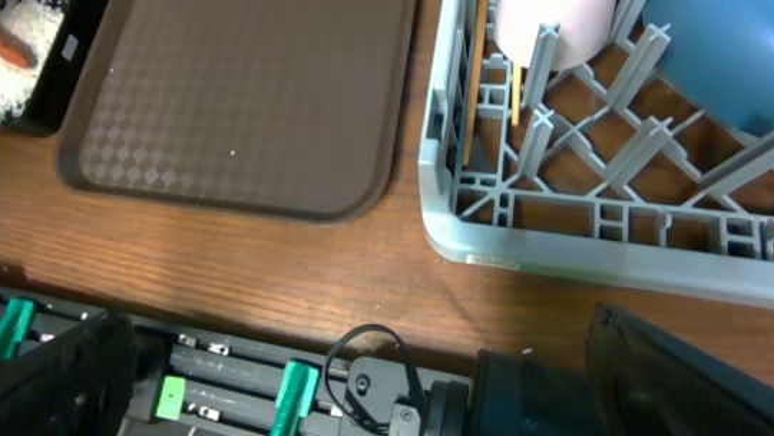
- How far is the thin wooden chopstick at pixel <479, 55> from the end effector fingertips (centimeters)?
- 28.5 cm
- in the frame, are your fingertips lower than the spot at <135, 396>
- No
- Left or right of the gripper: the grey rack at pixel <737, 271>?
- Right
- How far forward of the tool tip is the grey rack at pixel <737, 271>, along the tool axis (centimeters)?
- 13.2 cm
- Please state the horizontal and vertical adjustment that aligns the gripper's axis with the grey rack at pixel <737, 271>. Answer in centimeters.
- Right 20.6 cm, down 7.7 cm
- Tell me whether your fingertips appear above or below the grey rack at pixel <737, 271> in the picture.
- Below
